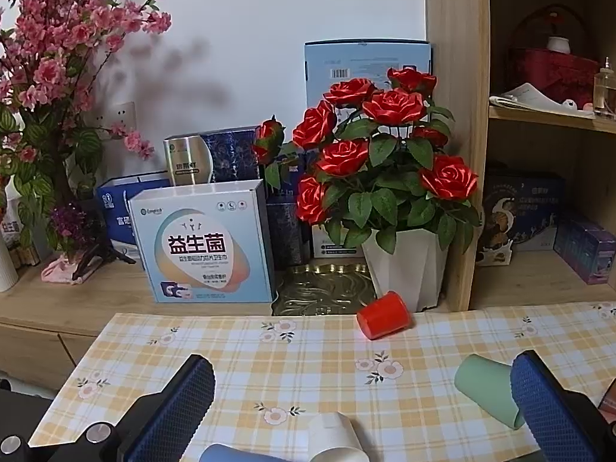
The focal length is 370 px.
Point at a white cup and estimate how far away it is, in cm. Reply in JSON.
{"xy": [338, 459], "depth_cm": 33.5}
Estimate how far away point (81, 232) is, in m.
0.784
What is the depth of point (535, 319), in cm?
59.1
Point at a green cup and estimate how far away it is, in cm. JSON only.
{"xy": [481, 379], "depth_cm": 41.2}
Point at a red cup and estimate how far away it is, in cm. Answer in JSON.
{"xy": [385, 317], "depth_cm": 55.0}
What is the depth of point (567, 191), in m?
0.867
